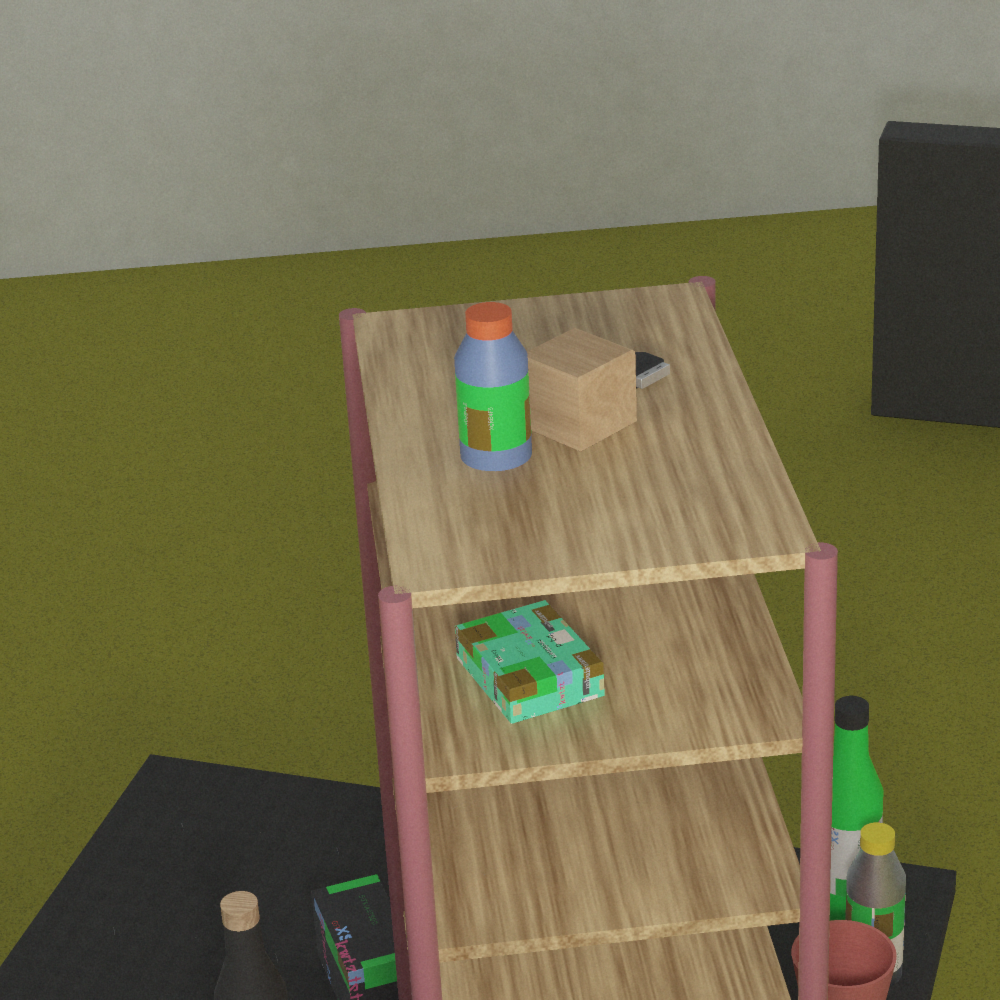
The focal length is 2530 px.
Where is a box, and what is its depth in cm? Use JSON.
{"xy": [529, 661], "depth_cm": 166.9}
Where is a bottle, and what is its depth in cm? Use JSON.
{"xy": [492, 391], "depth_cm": 163.5}
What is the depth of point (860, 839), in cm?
220.9
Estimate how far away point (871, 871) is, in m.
2.206
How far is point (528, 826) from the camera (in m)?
1.788
